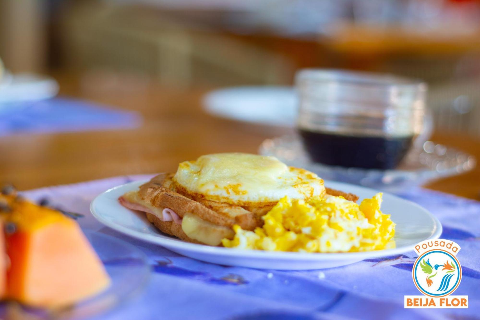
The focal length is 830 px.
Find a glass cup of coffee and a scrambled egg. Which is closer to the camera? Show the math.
Glass cup of coffee: at (358, 117), depth ≈ 64.2 cm
Scrambled egg: at (319, 226), depth ≈ 40.8 cm
Compare the depths: 40.8 < 64.2
Closer: scrambled egg
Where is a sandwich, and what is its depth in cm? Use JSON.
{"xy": [222, 195], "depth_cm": 43.9}
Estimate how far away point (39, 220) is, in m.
0.36
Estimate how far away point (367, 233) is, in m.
0.42
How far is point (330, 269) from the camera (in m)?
0.43
